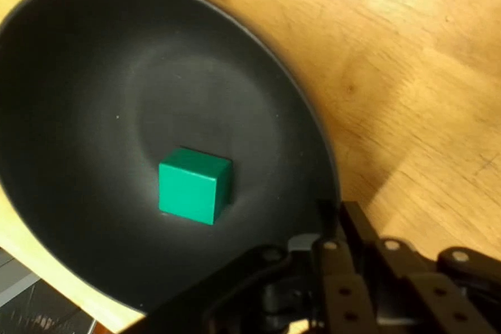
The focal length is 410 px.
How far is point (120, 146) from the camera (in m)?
0.244
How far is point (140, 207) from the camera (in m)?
0.256
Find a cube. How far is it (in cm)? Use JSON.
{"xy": [189, 189], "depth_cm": 23.9}
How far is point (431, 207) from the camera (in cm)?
27.2
